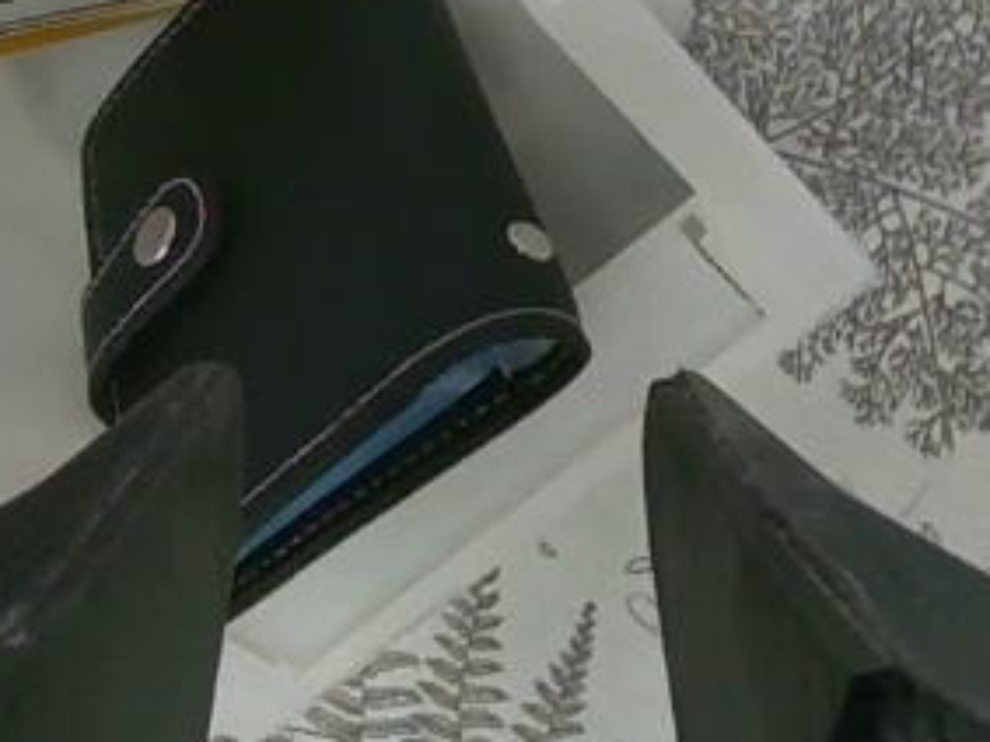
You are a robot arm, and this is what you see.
Is the left half of the image free of the part of the black card holder at x=316, y=243?
Answer:
No
Suppose a camera move to centre the black card holder at x=316, y=243 is too large. Which side of centre will the black card holder at x=316, y=243 end up on, right or left?
Answer:
Right
